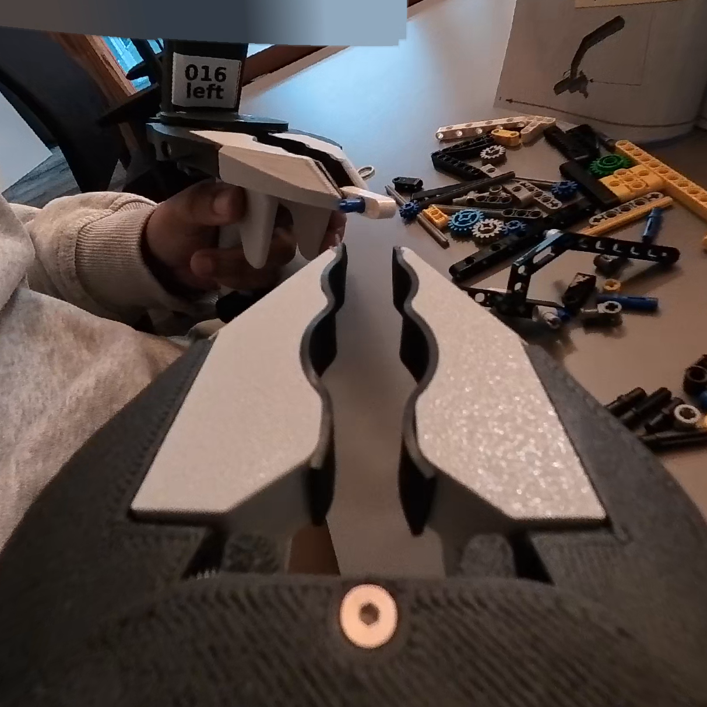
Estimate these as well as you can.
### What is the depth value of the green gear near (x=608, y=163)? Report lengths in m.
The depth of the green gear near (x=608, y=163) is 0.258 m.

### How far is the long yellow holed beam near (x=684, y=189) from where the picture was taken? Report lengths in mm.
The estimated depth of the long yellow holed beam near (x=684, y=189) from the camera is 221 mm.

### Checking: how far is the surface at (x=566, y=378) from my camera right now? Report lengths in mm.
From the viewpoint of this photo, the surface at (x=566, y=378) is 86 mm away.

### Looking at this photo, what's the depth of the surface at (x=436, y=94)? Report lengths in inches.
Relative to the camera, the surface at (x=436, y=94) sits at a depth of 16.7 in.

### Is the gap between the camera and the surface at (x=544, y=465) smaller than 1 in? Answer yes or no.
No.

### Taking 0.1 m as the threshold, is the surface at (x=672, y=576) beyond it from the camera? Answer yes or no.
No.

